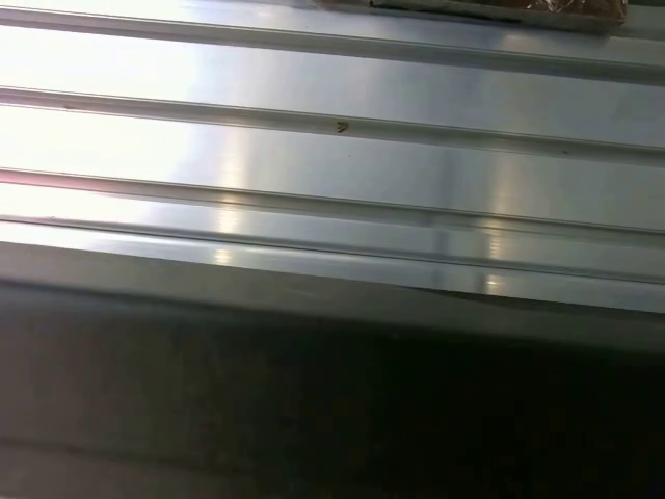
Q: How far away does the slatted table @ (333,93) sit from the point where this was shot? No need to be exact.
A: About 200 mm.
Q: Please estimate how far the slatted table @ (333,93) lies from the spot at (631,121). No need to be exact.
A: Somewhere around 147 mm.
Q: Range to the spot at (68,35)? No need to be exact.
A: 194 mm or so.
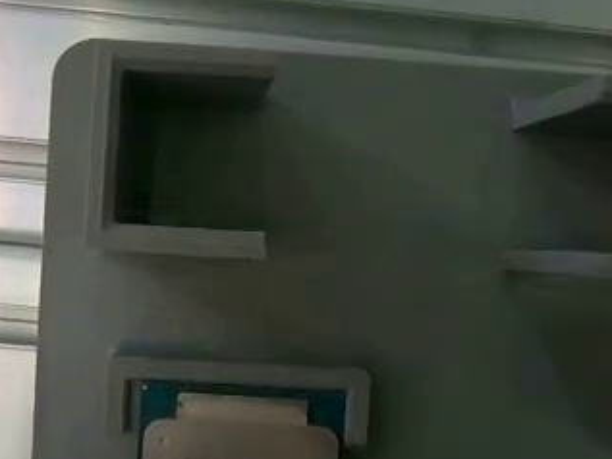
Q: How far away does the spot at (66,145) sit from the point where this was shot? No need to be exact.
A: About 172 mm.
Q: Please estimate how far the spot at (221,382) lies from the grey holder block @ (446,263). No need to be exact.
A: Somewhere around 60 mm.
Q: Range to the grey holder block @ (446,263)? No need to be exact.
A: 185 mm or so.
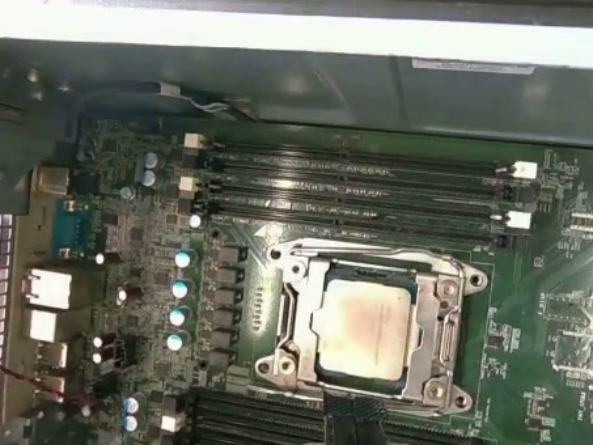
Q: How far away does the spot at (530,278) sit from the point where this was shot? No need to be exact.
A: About 227 mm.
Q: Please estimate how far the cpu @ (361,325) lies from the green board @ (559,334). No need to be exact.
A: Somewhere around 88 mm.
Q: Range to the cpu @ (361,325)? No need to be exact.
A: 237 mm or so.
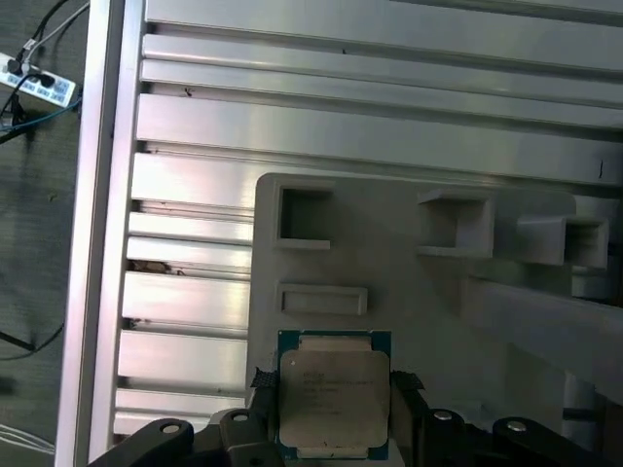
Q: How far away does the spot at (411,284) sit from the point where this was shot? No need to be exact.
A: About 256 mm.
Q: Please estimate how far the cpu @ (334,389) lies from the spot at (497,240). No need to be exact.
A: Somewhere around 170 mm.
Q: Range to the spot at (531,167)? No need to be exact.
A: 264 mm or so.
